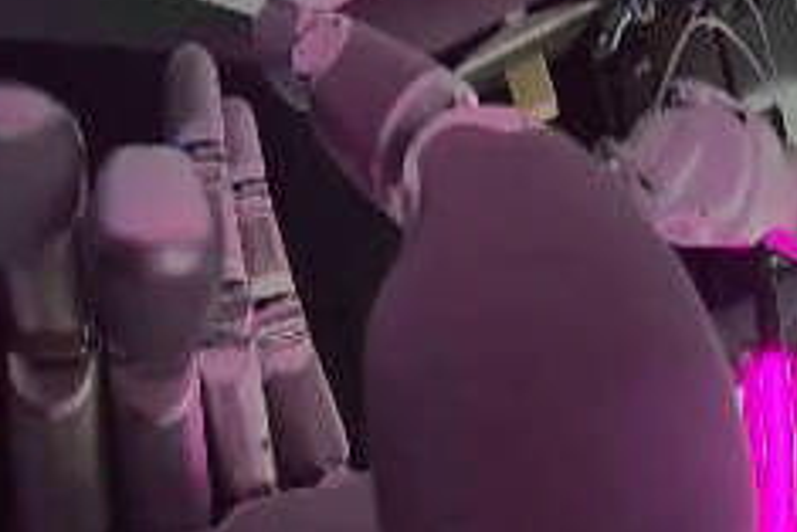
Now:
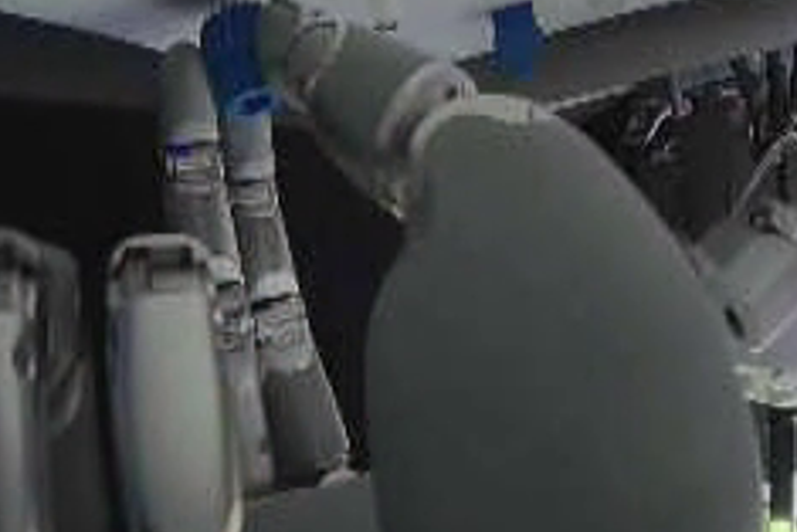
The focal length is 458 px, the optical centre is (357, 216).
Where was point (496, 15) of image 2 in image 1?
out of view
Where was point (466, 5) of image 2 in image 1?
out of view
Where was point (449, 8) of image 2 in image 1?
out of view
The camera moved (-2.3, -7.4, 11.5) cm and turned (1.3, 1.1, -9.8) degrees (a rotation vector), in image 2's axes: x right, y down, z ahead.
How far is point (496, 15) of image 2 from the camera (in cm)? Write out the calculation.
In image 1: out of view, so can't triangulate
Depth ≈ 18.5 cm
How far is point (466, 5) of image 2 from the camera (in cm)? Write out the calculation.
In image 1: out of view, so can't triangulate
Depth ≈ 17.3 cm
